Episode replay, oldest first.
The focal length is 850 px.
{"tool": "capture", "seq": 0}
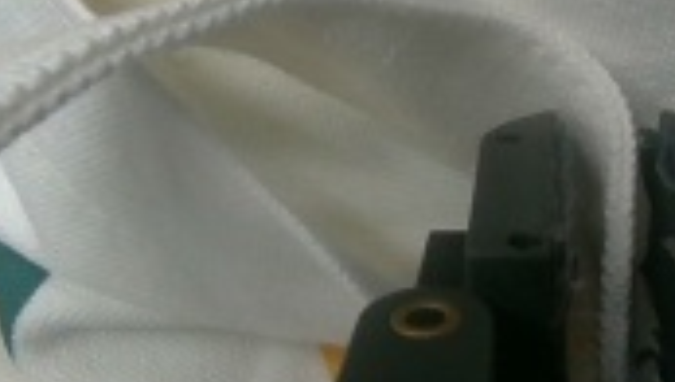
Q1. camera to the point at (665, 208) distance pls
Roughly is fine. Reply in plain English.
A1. Roughly 8 centimetres.

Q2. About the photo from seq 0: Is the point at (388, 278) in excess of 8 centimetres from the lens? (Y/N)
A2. Y.

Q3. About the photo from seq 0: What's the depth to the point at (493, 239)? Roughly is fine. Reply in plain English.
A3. Approximately 7 centimetres.

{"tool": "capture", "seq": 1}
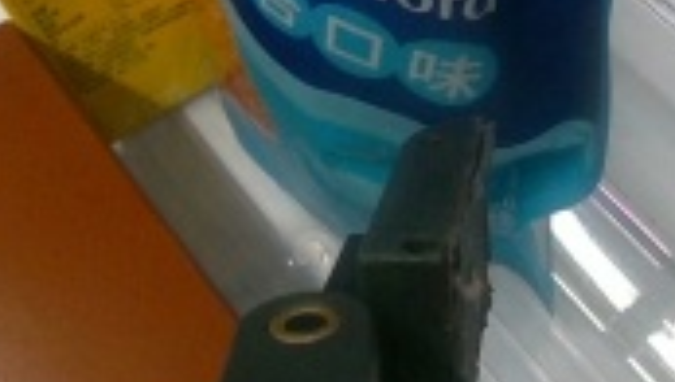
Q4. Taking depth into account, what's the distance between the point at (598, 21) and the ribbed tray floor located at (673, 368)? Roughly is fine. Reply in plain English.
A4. Around 12 centimetres.

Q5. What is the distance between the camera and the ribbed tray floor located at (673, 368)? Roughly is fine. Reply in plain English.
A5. Depth: 20 centimetres.

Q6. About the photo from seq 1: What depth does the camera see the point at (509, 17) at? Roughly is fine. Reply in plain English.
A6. I'd estimate 12 centimetres.

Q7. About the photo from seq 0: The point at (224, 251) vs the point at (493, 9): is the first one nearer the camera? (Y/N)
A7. N.

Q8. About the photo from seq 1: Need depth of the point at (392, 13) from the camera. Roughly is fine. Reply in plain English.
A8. About 12 centimetres from the camera.

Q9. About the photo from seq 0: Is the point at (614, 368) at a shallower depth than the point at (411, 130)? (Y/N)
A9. Y.

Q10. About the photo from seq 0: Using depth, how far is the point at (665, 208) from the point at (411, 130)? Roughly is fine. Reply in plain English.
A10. roughly 4 centimetres

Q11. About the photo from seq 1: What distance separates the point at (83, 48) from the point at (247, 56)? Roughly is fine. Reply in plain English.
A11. 6 centimetres or so.

